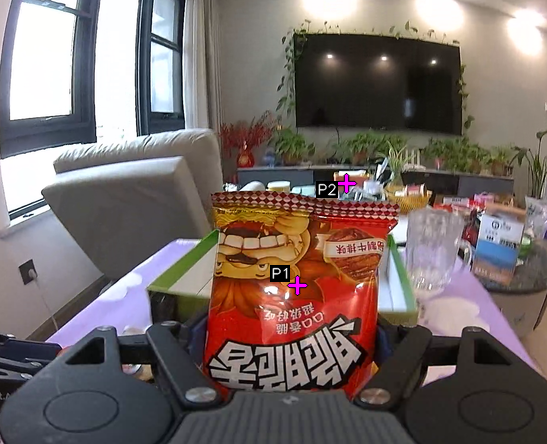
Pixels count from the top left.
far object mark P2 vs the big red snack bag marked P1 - mark P2
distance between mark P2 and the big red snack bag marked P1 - 1.29 m
